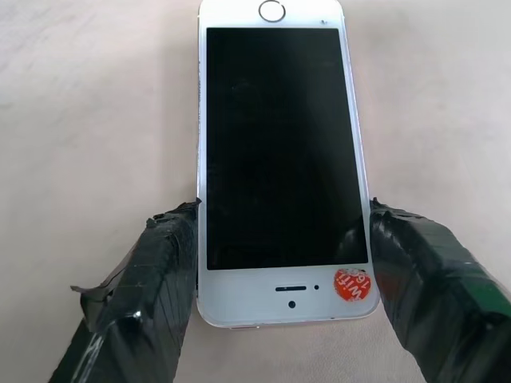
* **the round red sticker real width:** 1.1 cm
* **which nearer the round red sticker or the pale tabletop:** the round red sticker
* **the white smartphone camera range:** 10.5 cm
